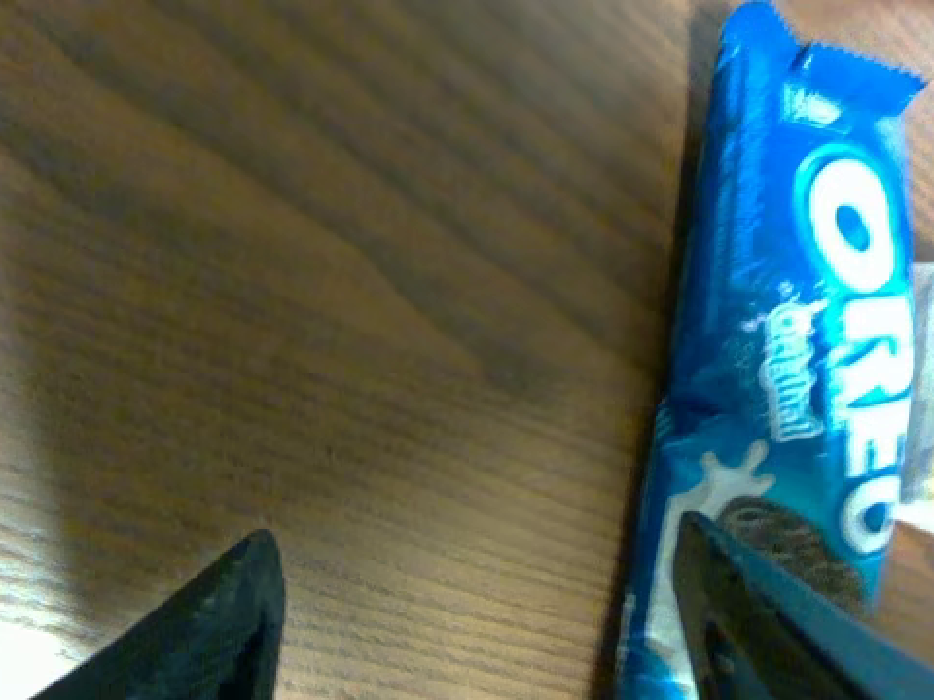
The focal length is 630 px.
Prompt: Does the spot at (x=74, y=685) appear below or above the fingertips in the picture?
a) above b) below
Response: b) below

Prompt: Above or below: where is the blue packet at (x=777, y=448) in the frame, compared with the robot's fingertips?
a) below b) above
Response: b) above

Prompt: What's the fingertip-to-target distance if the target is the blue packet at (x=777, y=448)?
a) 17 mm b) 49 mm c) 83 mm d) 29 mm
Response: c) 83 mm

